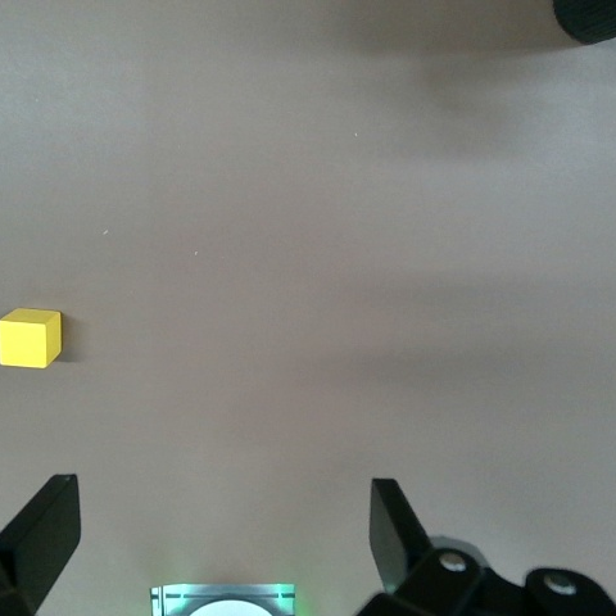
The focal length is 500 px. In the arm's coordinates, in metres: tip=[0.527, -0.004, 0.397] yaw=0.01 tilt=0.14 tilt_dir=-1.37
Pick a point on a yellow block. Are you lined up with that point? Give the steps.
Yellow block: at (30, 334)
Going straight down, the gripper lands at: (239, 275)
Error right in the picture ≈ -0.217 m
Error up in the picture ≈ -0.050 m
Picture right, in the arm's axes = (cos(yaw), sin(yaw)) = (cos(0.01), sin(0.01)) = (1.000, 0.010)
Picture up, in the arm's axes = (-sin(yaw), cos(yaw)) = (-0.010, 1.000)
Move = error right × picture right + error up × picture up = -0.217 × (1.000, 0.010) + (-0.050) × (-0.010, 1.000) = (-0.216, -0.052) m
Goal = tip + move = (0.527, -0.004) + (-0.216, -0.052) = (0.311, -0.056) m
Distance to move = √((-0.216)² + (-0.052)²) = 0.222 m
Lined up (within 0.02 m)? 0.222 ≥ 0.02, so no
